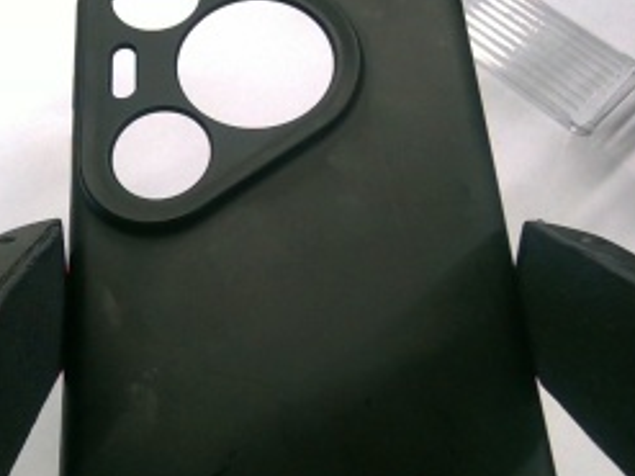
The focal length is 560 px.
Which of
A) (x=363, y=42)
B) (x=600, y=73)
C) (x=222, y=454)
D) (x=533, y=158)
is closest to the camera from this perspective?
(x=222, y=454)

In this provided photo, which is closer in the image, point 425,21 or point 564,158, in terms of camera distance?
point 425,21

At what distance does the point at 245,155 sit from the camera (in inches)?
3.42

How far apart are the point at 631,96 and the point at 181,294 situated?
33.9 cm

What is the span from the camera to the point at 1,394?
0.210 ft

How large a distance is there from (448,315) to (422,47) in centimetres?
4.6

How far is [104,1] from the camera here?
9.3cm

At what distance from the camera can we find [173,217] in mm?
82

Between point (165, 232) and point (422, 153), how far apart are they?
0.139ft

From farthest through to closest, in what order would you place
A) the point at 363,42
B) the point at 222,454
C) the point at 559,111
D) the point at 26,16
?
1. the point at 559,111
2. the point at 26,16
3. the point at 363,42
4. the point at 222,454

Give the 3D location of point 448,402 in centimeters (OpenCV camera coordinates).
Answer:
(1.8, 2.3, 8.0)

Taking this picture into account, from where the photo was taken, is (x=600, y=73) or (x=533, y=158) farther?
(x=600, y=73)

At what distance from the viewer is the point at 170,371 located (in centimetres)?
7.7

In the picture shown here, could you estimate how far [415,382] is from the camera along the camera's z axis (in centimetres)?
8.1

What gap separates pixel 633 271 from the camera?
0.252 ft

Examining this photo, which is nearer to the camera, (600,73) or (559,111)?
(559,111)

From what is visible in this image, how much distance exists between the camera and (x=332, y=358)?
0.080 meters

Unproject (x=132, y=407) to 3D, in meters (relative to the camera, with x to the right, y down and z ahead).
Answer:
(-0.026, 0.024, 0.075)

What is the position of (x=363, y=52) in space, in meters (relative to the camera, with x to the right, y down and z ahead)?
(0.007, -0.031, 0.096)

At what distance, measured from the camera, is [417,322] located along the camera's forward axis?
8.3 centimetres

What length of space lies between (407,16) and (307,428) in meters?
0.071

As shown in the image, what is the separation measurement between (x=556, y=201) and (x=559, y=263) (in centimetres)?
20.6

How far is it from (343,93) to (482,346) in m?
0.044
